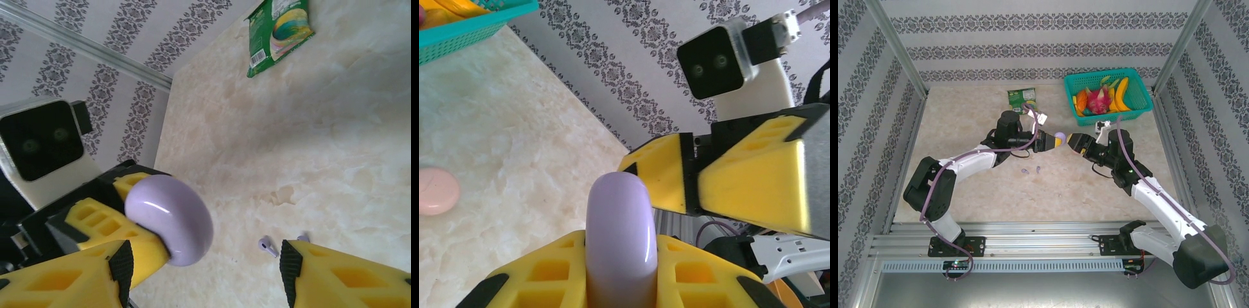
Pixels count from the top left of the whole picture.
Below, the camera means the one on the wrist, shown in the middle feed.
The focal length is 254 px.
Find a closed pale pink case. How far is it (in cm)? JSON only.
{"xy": [435, 191], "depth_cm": 23.9}
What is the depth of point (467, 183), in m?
0.29
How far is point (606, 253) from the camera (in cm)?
6.5
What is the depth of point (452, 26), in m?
0.25
